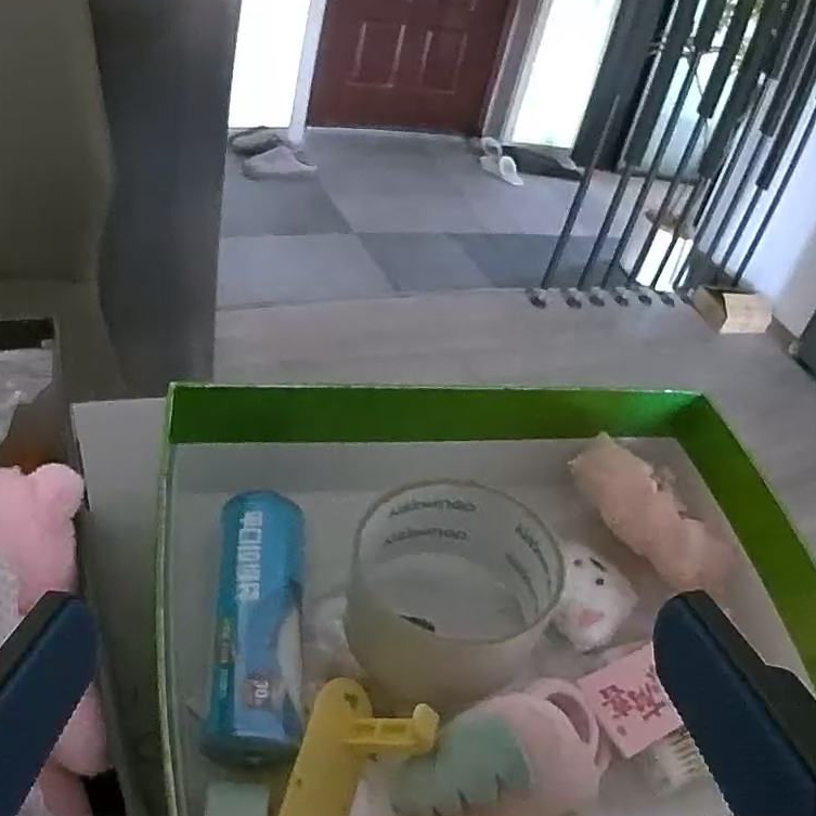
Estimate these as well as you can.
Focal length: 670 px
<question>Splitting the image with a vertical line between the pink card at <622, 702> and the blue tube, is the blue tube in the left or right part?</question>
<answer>Left.</answer>
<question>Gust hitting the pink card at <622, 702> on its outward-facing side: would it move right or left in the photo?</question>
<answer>Left.</answer>
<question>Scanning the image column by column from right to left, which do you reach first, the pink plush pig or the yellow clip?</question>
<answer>The yellow clip.</answer>
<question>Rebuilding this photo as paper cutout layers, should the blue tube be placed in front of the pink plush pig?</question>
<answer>No.</answer>
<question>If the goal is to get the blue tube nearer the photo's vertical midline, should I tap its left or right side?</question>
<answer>Left.</answer>
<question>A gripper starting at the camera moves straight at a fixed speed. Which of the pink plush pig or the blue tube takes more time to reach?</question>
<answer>The blue tube.</answer>
